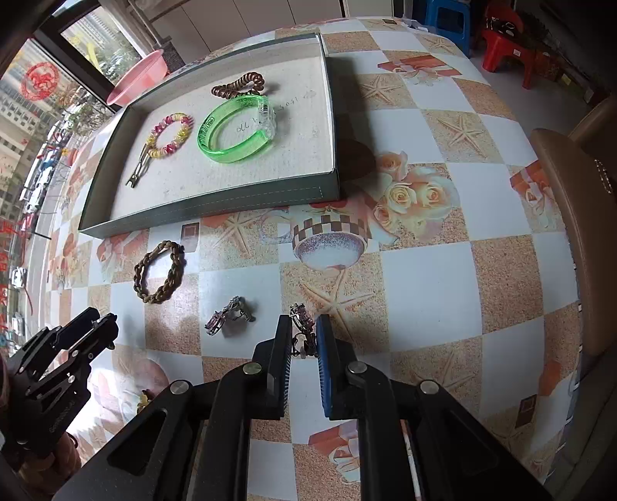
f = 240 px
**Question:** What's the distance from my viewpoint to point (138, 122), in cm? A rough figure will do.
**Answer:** 25 cm

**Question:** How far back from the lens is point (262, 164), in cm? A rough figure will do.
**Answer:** 17 cm

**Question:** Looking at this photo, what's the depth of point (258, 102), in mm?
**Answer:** 179 mm

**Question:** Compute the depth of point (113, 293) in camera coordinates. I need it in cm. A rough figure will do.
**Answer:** 19 cm

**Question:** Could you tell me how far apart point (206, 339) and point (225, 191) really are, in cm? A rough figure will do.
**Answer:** 11 cm

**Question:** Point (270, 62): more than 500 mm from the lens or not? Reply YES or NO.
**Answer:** NO

